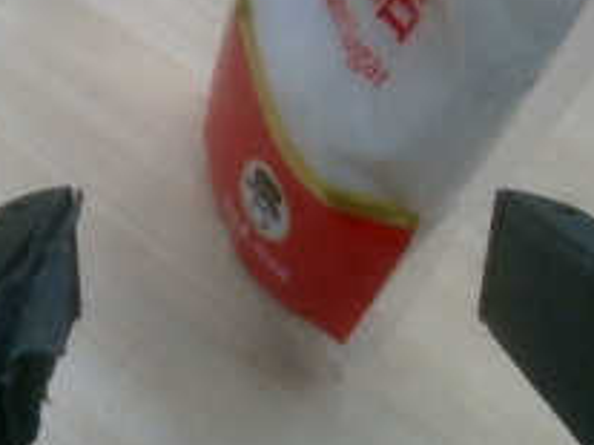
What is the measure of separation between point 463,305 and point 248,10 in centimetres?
12.2

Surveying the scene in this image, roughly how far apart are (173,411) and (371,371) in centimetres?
6.1

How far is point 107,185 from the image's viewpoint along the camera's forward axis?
0.200 m

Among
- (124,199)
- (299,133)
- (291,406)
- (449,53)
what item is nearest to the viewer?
(449,53)

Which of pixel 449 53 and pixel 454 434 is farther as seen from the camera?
pixel 454 434

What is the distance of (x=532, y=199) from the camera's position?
95mm

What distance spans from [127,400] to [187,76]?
138 mm

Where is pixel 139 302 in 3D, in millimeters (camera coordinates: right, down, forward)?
(-46, 23, 178)

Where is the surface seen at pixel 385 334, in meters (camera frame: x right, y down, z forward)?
(0.027, 0.034, 0.201)

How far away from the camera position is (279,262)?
17.0 cm

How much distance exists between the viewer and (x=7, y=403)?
6.8 cm

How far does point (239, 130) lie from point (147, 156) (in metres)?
0.058

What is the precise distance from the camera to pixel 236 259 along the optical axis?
199mm

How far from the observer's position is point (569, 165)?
0.968 ft

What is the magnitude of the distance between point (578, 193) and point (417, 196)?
17.7cm

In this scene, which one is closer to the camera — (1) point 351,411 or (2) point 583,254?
(2) point 583,254

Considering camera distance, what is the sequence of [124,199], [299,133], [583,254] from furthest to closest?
[124,199]
[299,133]
[583,254]

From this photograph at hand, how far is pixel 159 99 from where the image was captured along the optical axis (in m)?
0.234

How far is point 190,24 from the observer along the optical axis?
271 millimetres

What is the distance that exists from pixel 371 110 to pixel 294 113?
2.4 cm

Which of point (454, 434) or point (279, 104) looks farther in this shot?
point (454, 434)

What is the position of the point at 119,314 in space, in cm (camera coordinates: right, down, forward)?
(-5.0, 2.6, 17.4)

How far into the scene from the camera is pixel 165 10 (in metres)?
0.272
